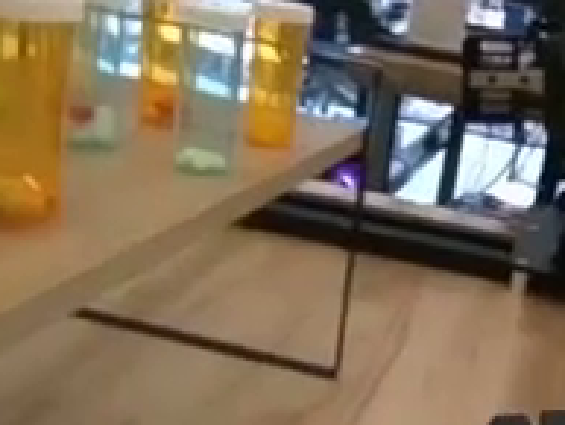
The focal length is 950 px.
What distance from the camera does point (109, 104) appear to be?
393 millimetres

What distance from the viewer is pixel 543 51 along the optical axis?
569 millimetres

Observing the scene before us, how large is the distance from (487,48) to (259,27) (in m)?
0.230

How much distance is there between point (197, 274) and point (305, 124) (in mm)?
221

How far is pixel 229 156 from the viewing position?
0.395 metres

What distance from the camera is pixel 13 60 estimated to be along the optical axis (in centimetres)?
28.0

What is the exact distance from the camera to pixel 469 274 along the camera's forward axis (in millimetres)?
748

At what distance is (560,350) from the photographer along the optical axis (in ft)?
2.042

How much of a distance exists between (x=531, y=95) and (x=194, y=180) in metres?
0.298

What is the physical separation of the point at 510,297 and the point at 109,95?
1.346 feet

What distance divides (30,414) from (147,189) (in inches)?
7.13

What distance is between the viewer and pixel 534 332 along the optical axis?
0.646 m

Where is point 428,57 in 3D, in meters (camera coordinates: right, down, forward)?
(0.325, -0.337, 2.078)

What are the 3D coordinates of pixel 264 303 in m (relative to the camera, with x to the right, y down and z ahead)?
(-0.009, 0.062, 0.645)

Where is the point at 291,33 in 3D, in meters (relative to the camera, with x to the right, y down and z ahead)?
(0.006, -0.077, 0.426)

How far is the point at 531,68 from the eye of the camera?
0.591 metres

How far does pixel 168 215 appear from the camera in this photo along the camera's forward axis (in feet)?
1.060
